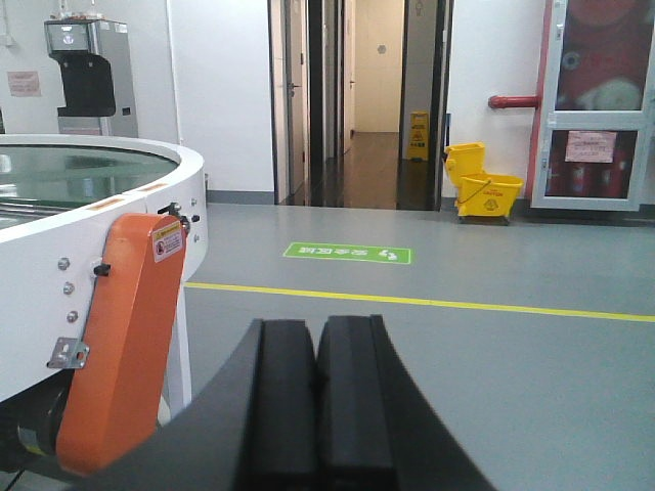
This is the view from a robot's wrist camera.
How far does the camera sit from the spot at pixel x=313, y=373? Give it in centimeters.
Approximately 10.1 cm
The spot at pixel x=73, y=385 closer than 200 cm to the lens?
Yes
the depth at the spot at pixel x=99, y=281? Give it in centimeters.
Approximately 83.3 cm
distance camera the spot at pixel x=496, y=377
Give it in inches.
Approximately 70.6 in
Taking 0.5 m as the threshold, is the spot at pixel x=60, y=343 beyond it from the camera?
Yes
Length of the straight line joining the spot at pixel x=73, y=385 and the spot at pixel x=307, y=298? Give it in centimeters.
Approximately 165.9 cm
